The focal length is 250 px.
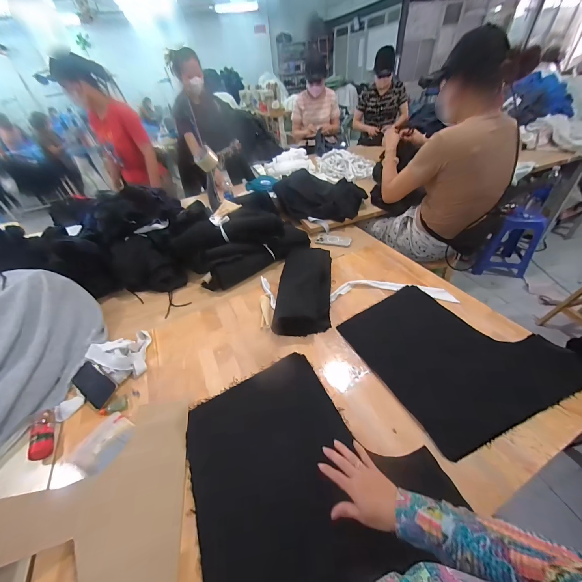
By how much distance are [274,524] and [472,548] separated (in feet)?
1.066

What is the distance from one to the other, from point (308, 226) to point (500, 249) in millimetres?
1845

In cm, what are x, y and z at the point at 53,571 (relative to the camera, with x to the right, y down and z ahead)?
(-41.2, 48.6, 42.7)

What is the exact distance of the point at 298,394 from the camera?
0.614 m

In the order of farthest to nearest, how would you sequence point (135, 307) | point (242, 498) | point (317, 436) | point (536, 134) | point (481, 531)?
point (536, 134) > point (135, 307) > point (317, 436) > point (242, 498) > point (481, 531)

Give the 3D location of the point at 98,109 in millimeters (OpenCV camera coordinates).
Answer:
(-1197, -1125, 1530)

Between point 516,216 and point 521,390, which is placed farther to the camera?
point 516,216

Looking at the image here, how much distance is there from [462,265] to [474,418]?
169.7 cm

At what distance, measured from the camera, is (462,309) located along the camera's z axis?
2.503 ft

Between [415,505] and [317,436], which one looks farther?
[317,436]

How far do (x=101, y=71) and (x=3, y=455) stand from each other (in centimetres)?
192.6

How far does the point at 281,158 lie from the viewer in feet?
5.370

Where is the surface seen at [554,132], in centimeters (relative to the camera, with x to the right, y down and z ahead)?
(169.5, -101.9, 158.6)

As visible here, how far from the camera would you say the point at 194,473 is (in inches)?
19.77

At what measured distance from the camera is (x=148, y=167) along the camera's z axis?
167.2 cm

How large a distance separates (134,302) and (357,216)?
105.4 centimetres

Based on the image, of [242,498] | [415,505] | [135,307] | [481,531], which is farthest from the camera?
[135,307]

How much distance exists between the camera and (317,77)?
180.1 centimetres

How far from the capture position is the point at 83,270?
3.023 feet

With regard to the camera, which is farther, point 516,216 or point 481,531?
point 516,216

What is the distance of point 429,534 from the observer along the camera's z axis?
1.144 ft

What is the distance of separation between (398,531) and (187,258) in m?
0.970

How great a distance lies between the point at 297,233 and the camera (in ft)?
3.515
